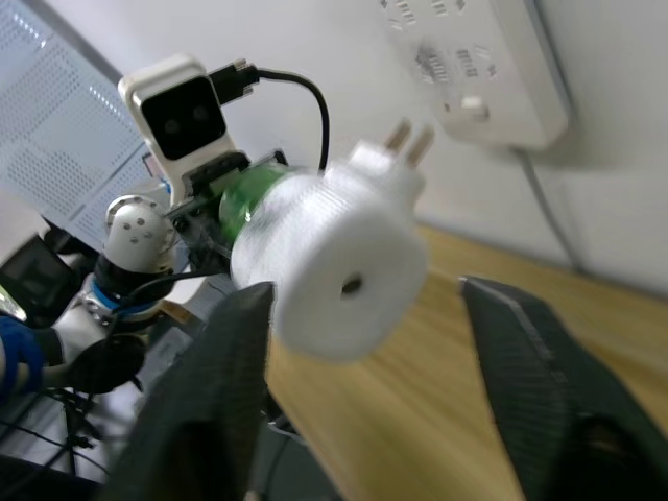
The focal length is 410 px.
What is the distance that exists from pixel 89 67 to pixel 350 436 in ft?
4.021

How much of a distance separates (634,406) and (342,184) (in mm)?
89

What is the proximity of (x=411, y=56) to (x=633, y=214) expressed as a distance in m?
0.184

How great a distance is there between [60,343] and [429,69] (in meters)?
0.374

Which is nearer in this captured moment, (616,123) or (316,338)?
(316,338)

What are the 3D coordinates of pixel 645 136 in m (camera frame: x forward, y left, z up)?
(0.222, -0.171, 0.063)

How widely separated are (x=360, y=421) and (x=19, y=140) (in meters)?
1.259

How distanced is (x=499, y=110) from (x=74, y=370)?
1.311 ft

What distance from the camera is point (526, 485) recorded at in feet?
0.239

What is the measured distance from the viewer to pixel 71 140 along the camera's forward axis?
3.831ft

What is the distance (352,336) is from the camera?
0.142 m

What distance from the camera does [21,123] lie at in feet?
3.622

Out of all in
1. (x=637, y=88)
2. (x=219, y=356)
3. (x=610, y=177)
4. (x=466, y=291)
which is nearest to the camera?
(x=219, y=356)

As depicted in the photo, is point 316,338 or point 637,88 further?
point 637,88

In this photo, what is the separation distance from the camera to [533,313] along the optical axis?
78 millimetres

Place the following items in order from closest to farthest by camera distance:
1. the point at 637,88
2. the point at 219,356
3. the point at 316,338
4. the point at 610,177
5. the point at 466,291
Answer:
the point at 219,356 → the point at 466,291 → the point at 316,338 → the point at 637,88 → the point at 610,177

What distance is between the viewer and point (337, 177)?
0.425 feet

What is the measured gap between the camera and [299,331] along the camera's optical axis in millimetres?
128

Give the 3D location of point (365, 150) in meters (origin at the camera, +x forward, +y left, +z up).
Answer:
(0.150, -0.011, 0.036)

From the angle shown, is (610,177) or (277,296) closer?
(277,296)

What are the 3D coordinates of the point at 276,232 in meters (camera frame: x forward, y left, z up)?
(0.124, 0.019, 0.005)

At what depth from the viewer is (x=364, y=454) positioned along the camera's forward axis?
37.1 centimetres

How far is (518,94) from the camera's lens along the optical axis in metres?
0.225
